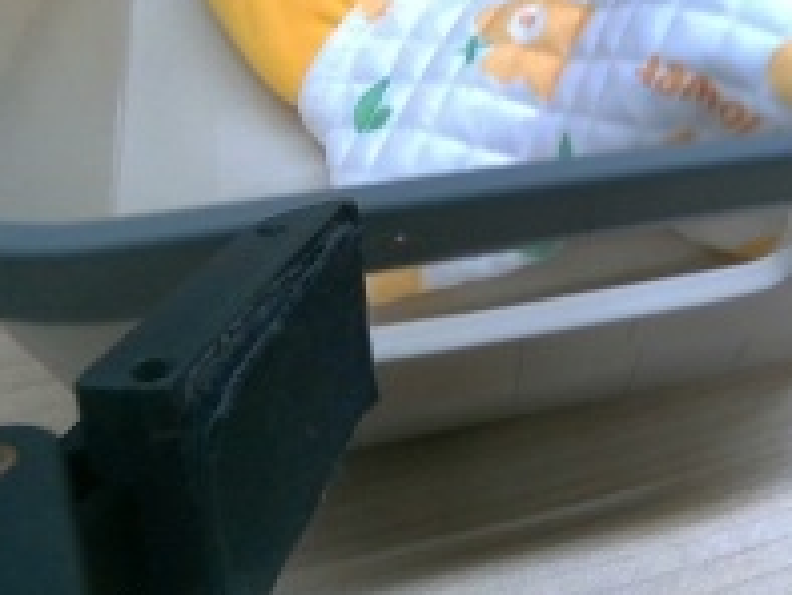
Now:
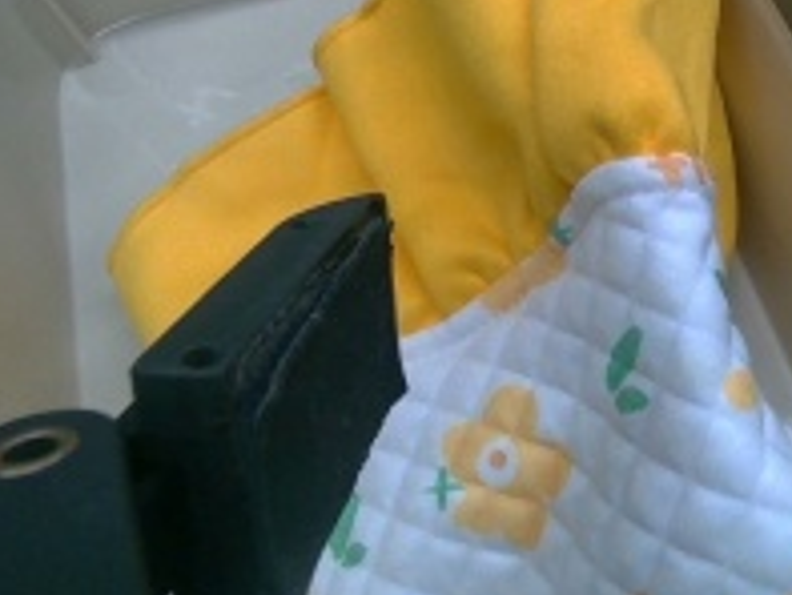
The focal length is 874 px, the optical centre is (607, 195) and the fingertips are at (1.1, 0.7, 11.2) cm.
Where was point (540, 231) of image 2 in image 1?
out of view
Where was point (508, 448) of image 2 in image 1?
[537, 11]
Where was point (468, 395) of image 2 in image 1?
out of view
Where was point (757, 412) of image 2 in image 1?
out of view
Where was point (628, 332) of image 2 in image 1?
out of view
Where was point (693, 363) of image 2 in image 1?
out of view
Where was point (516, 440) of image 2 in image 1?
[545, 5]
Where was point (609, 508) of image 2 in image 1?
[629, 7]
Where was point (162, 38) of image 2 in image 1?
out of view
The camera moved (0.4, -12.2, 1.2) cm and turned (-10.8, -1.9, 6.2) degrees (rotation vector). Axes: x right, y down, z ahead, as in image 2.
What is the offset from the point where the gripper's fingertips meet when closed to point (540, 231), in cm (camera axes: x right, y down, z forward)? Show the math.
In image 1: out of view, so can't triangulate
Depth by eye ≈ 17.4 cm
Right of the camera = (x - centre x) * depth / focal length = (540 - 607) * 17.4 / 874 = -1.3 cm
Down from the camera = (y - centre y) * depth / focal length = (231 - 195) * 17.4 / 874 = 0.7 cm
From the fingertips = (right, down, depth) - fingertips = (-1.3, 0.7, 17.4) - (1.1, 0.7, 11.2) = (-2.4, 0.0, 6.2) cm
If I closed now, would that point be between the fingertips? no
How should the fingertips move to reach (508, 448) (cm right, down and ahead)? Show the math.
In image 1: (537, 11)
Lens distortion: small
With the camera's turn undone = (537, 11) rotated by (10.8, 1.9, -6.2) degrees = (533, -162)
Parallax in y = -162 - 448 = -610 px
Pixels from centre = -162 - 195 = -357 px
Depth = (focal length * move down - pixels from centre * move ahead) / parallax = (874 * (-12.2) - (-357) * 1.2) / (-610) = (-10662.8 - (-428.4)) / (-610) = -10234.4 / (-610) = 16.8 cm
Right of the camera = (x - centre x) * depth / focal length = (508 - 607) * 16.8 / 874 = -1.9 cm
Down from the camera = (y - centre y) * depth / focal length = (448 - 195) * 16.8 / 874 = 4.9 cm
From the fingertips = (right, down, depth) - fingertips = (-1.9, 4.9, 16.8) - (1.1, 0.7, 11.2) = (-3.0, 4.2, 5.6) cm
If I closed now, would that point be between the fingertips? no
